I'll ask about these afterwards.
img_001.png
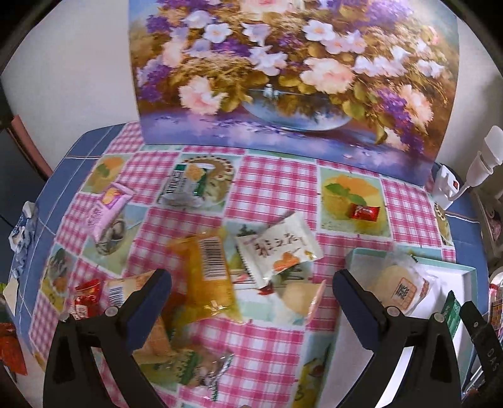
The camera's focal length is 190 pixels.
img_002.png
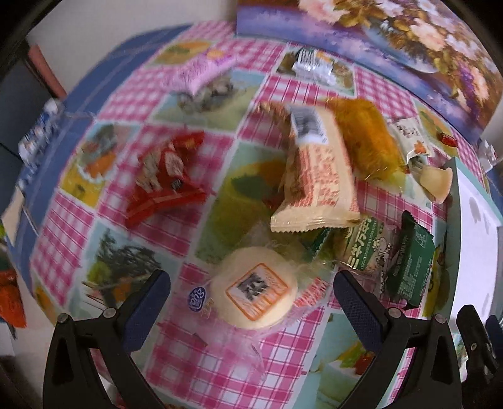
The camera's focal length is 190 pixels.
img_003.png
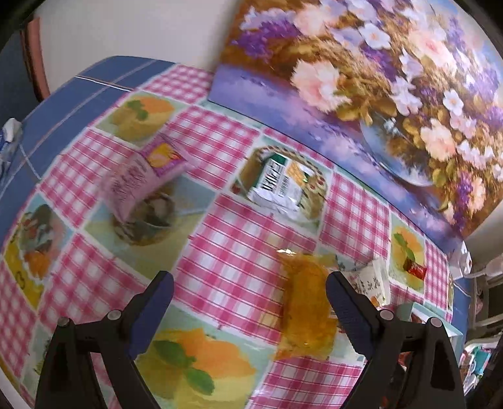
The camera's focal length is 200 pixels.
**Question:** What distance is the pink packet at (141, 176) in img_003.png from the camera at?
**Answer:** 6.8 inches

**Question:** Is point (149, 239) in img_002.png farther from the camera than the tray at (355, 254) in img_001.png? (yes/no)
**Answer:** no

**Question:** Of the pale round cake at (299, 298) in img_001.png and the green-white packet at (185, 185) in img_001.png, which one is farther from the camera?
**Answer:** the green-white packet

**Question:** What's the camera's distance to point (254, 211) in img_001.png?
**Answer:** 10.3 inches

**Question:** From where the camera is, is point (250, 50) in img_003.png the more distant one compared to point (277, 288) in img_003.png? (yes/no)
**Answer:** yes

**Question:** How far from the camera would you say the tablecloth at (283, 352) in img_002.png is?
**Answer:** 4.5 inches

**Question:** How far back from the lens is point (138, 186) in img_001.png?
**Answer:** 11.9 inches

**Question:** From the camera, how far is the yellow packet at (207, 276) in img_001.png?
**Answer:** 7.0 inches

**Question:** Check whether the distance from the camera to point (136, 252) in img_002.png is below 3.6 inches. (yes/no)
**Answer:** no

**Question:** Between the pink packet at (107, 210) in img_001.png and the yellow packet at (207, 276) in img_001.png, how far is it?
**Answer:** 8.2 inches

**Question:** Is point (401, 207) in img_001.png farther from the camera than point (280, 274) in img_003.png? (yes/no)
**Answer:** yes

